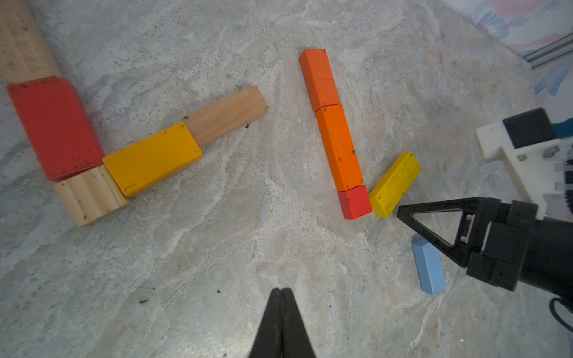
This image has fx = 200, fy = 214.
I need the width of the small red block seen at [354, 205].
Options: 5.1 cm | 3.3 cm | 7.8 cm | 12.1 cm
3.3 cm
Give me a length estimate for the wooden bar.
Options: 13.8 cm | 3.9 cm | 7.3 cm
7.3 cm
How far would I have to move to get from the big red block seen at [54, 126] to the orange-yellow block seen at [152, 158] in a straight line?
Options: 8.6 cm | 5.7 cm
5.7 cm
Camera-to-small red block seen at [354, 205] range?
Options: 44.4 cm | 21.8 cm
21.8 cm
